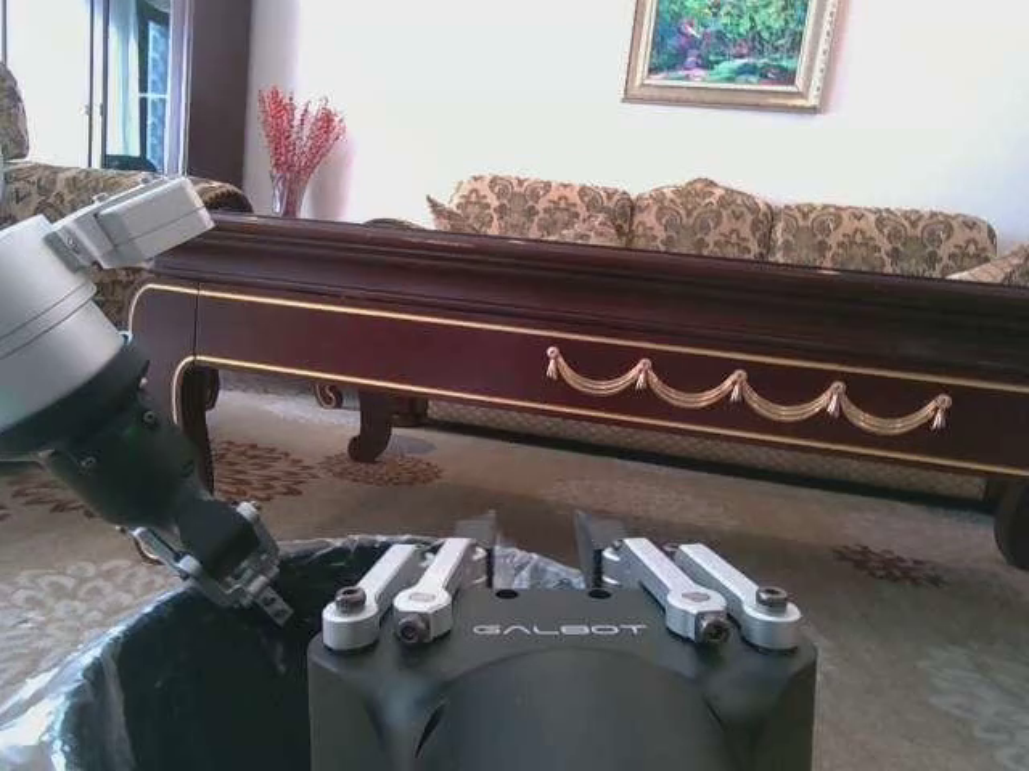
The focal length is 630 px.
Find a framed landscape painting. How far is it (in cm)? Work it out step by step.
Pixel: (701, 52)
Opposite edges: (633, 46), (828, 55)
Size in the image = √((828 − 633)² + (55 − 46)²) = 195 px
Actual size ≈ 77.7 cm
Depth = focal length × actual size ÷ size in the image = 630 × 77.7 ÷ 195 = 251.0 cm
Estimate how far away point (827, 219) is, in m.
2.301
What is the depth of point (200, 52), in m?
2.655
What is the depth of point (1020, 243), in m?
2.431
